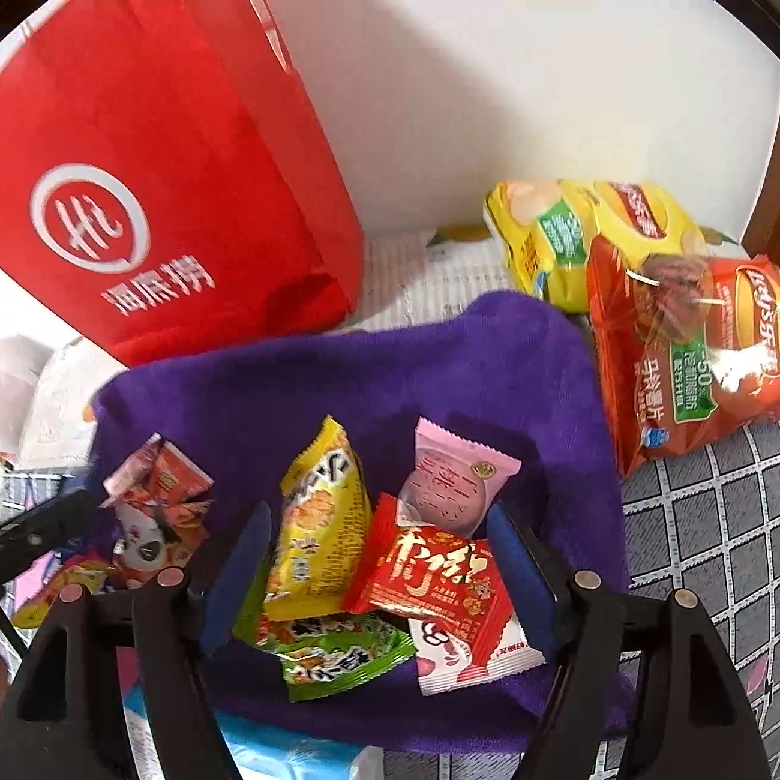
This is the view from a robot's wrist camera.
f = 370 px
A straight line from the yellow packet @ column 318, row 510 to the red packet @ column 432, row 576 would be 5 cm long.
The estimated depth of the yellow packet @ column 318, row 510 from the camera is 15 cm.
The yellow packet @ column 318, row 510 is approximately 4 cm in width.
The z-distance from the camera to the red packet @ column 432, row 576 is 13 cm.
